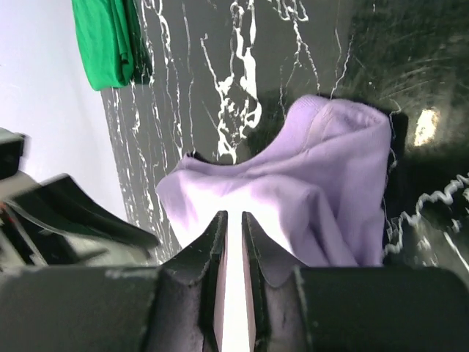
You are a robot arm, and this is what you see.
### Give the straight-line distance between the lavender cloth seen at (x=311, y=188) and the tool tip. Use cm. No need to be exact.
4

